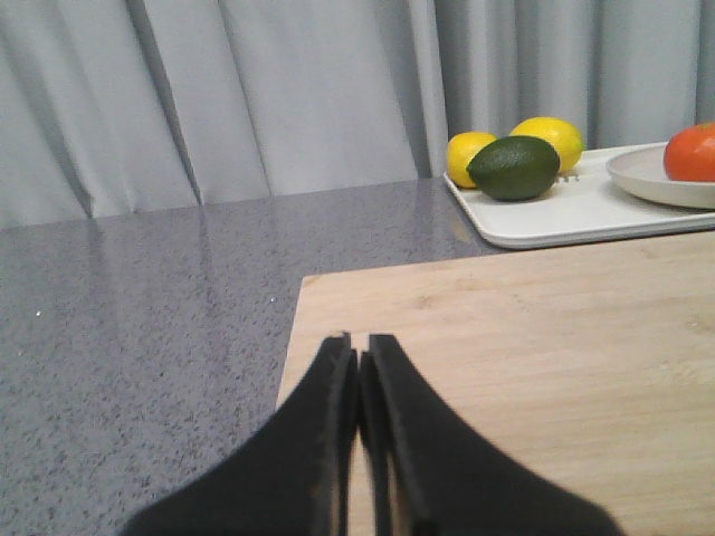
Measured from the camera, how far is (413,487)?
0.063 metres

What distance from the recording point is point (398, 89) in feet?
2.196

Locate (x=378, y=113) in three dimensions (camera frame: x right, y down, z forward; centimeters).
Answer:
(2.4, -15.7, 66.4)

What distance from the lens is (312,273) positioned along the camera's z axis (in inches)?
17.39

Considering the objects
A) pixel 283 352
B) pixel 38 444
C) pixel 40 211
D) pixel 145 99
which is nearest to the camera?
pixel 38 444

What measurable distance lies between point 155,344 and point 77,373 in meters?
0.047

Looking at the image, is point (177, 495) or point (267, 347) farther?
point (267, 347)

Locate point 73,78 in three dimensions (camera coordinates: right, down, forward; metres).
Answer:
(-0.325, -0.187, 0.629)

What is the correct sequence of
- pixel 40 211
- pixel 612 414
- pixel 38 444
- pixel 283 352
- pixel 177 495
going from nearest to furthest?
pixel 177 495 → pixel 612 414 → pixel 38 444 → pixel 283 352 → pixel 40 211

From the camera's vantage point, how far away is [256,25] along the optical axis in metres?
0.628

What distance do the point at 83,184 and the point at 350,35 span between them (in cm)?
37.0

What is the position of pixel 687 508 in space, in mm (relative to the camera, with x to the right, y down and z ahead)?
(105, 85, 175)

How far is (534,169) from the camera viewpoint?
0.511 meters

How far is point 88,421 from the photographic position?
0.940 ft

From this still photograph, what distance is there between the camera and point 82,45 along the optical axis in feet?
1.995

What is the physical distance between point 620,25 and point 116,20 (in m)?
0.582

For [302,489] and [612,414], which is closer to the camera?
[302,489]

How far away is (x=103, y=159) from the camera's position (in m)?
0.665

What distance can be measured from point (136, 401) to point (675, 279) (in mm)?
315

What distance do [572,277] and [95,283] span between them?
388 mm

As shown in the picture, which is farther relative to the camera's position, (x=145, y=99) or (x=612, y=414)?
(x=145, y=99)

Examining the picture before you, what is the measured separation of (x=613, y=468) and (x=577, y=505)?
159 millimetres

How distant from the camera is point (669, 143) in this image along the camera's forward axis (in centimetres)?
50.3
